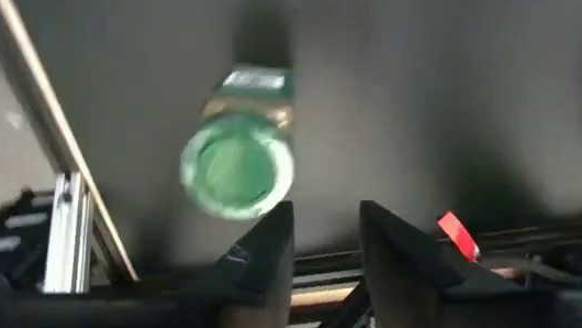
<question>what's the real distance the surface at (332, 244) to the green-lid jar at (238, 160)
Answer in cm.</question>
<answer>roughly 18cm</answer>
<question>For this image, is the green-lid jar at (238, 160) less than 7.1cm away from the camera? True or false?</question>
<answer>False</answer>
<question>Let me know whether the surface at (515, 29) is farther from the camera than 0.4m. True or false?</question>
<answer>False</answer>
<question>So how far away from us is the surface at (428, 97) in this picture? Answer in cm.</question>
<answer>Somewhere near 23cm.</answer>
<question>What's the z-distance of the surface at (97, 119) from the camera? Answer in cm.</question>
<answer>It's 25cm away.</answer>
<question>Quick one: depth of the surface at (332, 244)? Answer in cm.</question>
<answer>Roughly 29cm from the viewpoint.</answer>
